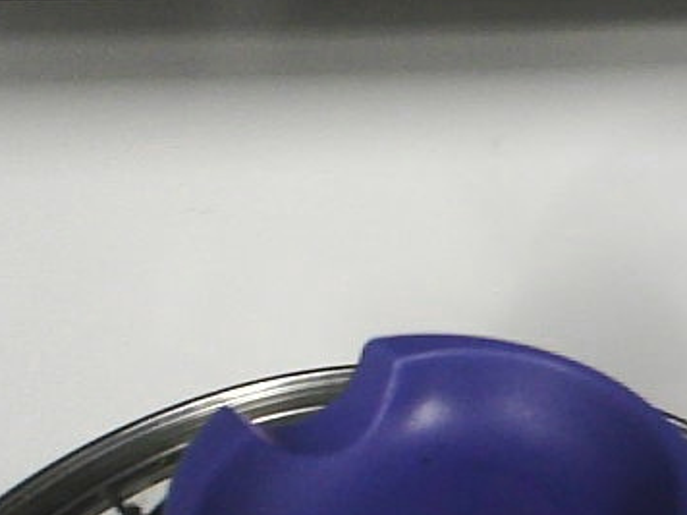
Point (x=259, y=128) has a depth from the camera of 401 mm.
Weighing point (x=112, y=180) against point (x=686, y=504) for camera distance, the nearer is point (x=686, y=504).
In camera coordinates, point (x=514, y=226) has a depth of 427 mm.
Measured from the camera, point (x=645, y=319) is 451 mm away.
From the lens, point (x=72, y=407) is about 464 mm away.
